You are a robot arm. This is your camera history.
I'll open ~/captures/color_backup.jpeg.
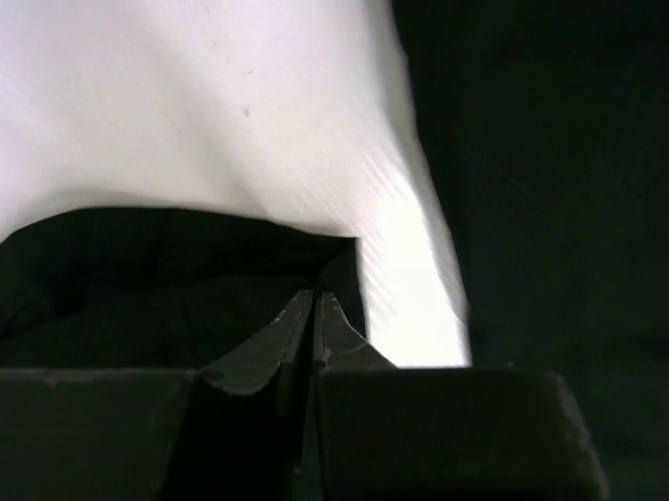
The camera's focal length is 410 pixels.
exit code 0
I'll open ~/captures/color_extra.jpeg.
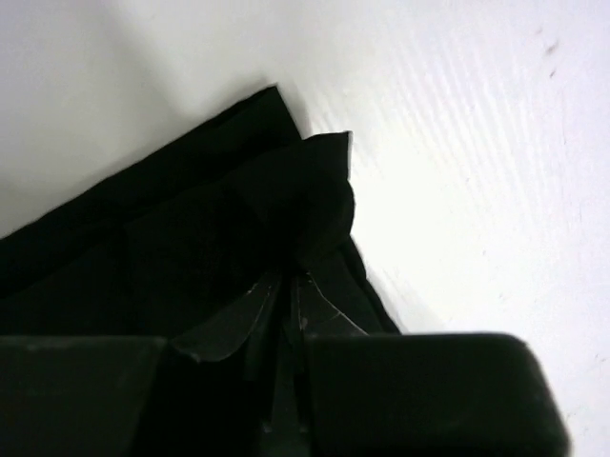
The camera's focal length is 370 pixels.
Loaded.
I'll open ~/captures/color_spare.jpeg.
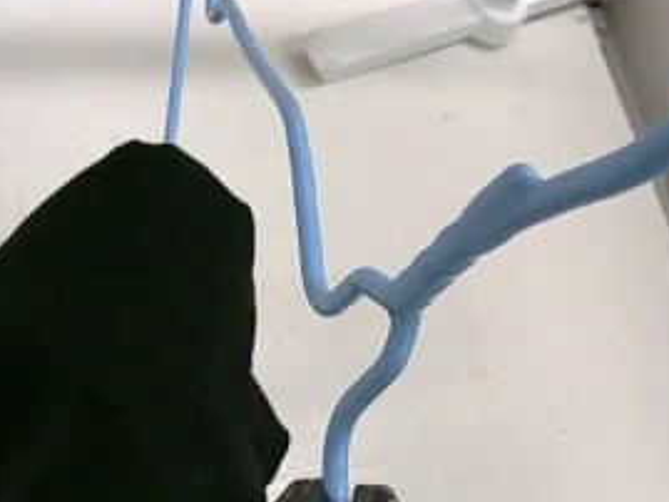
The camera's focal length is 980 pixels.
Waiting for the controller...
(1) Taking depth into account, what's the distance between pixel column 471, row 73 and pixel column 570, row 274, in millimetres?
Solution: 176
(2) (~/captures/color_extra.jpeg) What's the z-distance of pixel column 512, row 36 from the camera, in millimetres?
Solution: 150
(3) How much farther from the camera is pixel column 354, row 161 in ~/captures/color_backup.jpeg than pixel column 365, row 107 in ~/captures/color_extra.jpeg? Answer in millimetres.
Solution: 28
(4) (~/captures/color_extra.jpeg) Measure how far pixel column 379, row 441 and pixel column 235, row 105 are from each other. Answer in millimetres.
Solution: 124
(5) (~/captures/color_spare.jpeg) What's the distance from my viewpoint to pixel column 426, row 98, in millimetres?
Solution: 739
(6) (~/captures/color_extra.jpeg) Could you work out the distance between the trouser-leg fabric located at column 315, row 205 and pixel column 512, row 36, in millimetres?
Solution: 106
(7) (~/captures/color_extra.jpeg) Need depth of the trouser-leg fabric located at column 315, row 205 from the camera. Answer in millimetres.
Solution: 145
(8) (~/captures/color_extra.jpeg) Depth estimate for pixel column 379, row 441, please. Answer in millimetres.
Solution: 29
